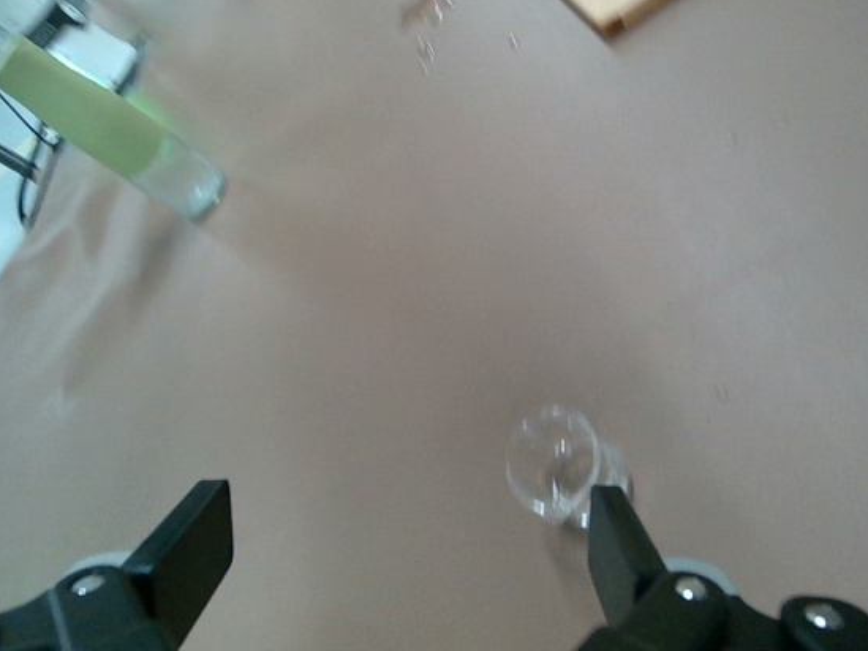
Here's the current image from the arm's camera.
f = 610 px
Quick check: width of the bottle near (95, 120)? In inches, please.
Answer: 2.6 in
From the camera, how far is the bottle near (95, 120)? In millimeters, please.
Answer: 599 mm
